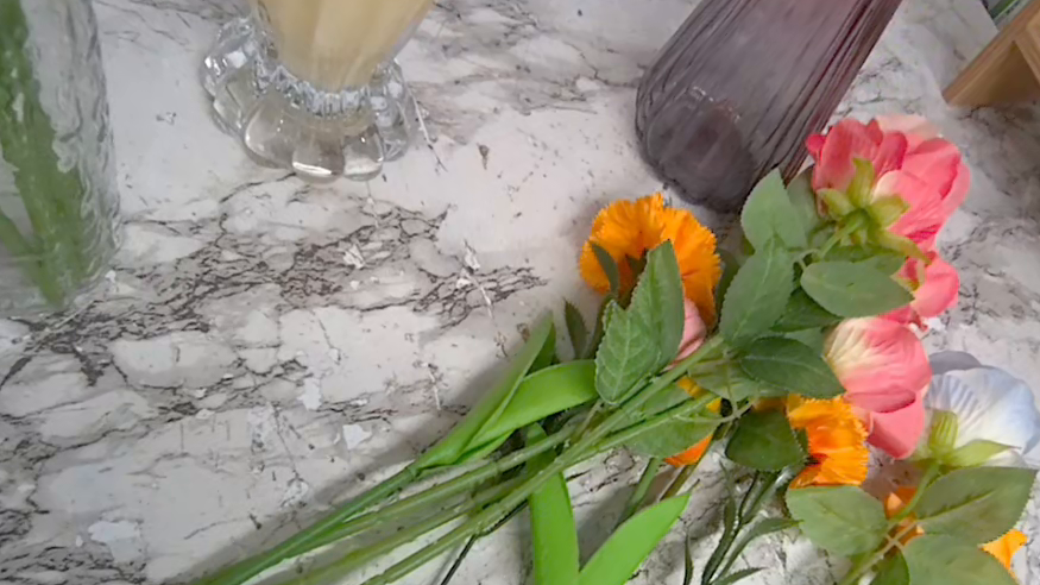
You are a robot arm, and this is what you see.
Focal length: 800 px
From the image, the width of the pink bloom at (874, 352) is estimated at 44 millimetres.
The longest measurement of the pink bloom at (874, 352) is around 62 millimetres.
